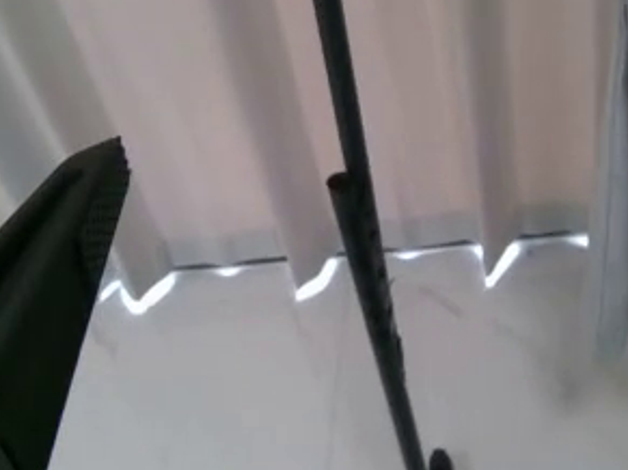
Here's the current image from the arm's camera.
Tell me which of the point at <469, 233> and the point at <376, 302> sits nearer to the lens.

It's the point at <376, 302>.

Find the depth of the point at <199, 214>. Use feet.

5.0 feet.

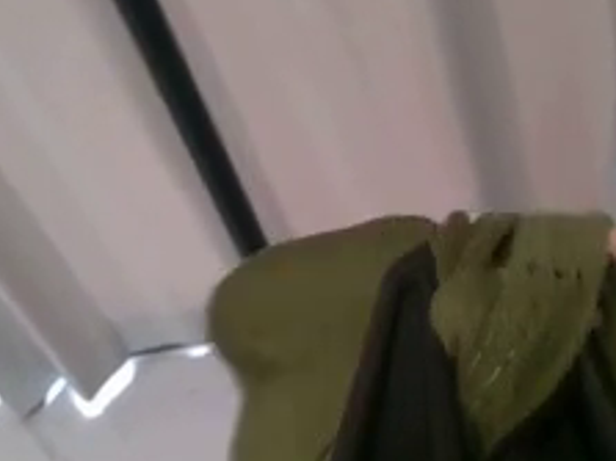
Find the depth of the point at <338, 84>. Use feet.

4.3 feet.

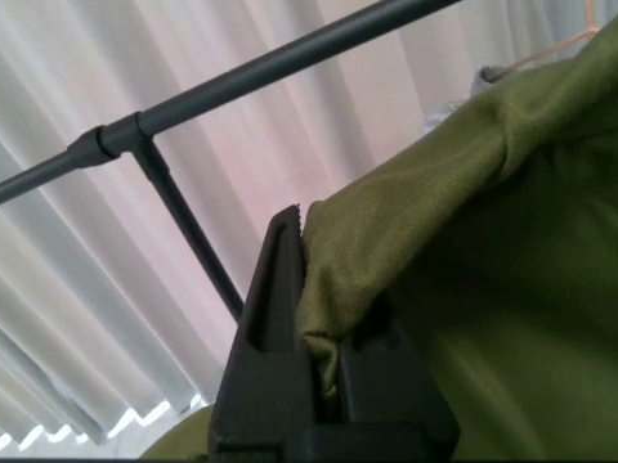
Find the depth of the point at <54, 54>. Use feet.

2.9 feet.

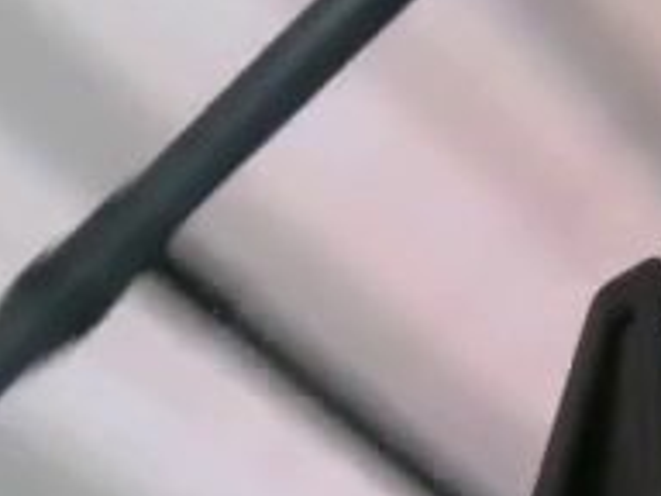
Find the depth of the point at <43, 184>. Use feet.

3.7 feet.

